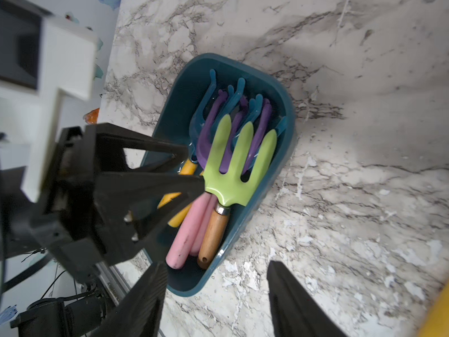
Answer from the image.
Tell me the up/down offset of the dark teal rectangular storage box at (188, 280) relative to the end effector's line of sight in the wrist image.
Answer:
Down by 128mm
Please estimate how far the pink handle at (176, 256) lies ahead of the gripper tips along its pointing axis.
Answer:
104mm
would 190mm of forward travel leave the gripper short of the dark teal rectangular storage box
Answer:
No
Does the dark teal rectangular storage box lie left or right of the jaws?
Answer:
Left
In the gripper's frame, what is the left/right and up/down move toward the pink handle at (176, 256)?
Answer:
Left by 45mm, down by 113mm
